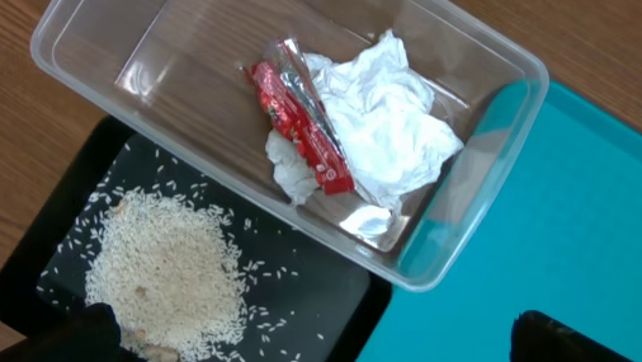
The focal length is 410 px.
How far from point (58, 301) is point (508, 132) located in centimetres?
38.7

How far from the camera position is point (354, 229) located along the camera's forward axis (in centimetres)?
36.4

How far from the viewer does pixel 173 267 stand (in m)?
0.35

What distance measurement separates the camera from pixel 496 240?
1.234ft

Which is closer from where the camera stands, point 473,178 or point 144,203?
point 473,178

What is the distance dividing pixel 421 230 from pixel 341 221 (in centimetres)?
6.9

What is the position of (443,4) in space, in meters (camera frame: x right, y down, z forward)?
(0.085, -0.123, 0.287)

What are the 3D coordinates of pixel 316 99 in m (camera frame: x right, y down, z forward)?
(-0.004, -0.064, 0.323)

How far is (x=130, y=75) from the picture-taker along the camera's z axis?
1.187 ft

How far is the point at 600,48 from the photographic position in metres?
0.40

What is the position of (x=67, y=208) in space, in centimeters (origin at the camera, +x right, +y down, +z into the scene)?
(-21.4, 2.4, 34.4)

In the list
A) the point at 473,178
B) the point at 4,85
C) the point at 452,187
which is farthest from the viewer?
the point at 4,85

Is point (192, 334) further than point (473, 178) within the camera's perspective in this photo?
Yes

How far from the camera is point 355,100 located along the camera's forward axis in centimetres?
34.0

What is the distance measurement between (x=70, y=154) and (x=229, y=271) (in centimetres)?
17.3

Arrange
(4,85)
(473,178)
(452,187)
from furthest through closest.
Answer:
(4,85)
(452,187)
(473,178)

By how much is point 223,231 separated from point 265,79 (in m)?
0.14

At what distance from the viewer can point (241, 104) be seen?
0.37 metres

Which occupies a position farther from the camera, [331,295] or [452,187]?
[331,295]

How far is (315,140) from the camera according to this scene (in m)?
0.32

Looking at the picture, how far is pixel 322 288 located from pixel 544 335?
28.9 cm

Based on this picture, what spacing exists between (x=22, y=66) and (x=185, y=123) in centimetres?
15.3

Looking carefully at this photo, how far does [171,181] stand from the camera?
358mm
